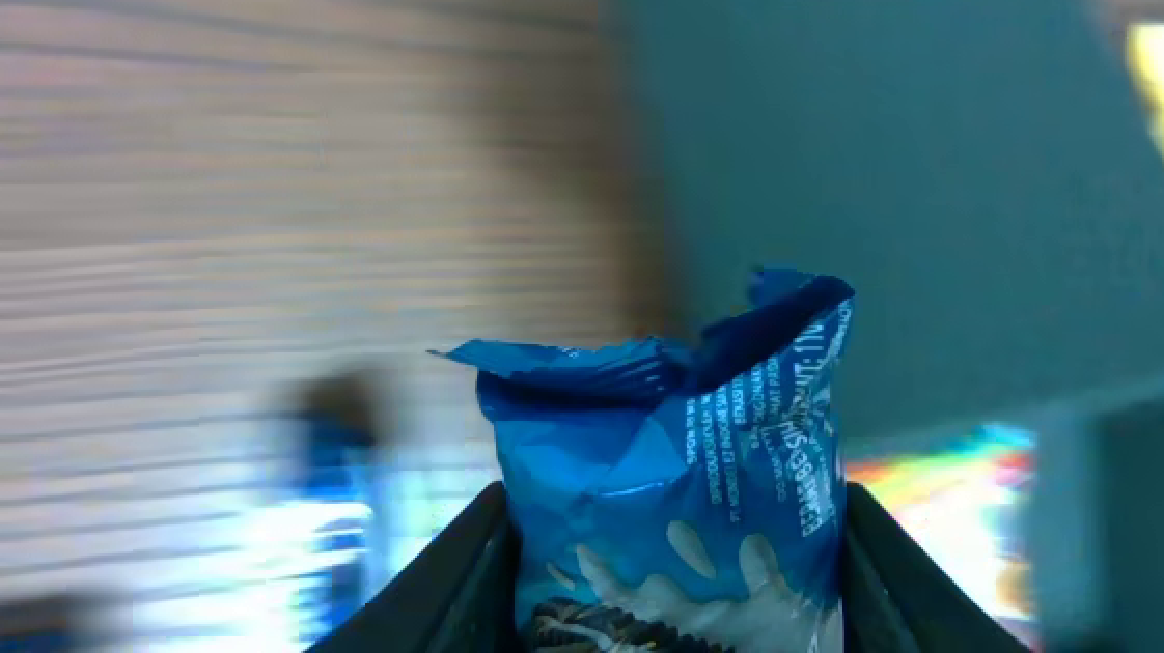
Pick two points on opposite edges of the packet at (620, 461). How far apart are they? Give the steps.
True span: about 4.0 cm
Edge pixels: (501, 461), (841, 461)
Span in pixels = 841 - 501 = 340 px
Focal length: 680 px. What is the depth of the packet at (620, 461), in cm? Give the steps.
Depth = focal length * true span / span in pixels = 680 * 4.0 / 340 = 8.0 cm
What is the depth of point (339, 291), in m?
0.215
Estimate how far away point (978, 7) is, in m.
0.252
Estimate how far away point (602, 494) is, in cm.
7.3
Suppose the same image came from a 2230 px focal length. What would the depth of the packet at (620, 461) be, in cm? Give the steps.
Depth = focal length * true span / span in pixels = 2230 * 4.0 / 340 = 26.2 cm
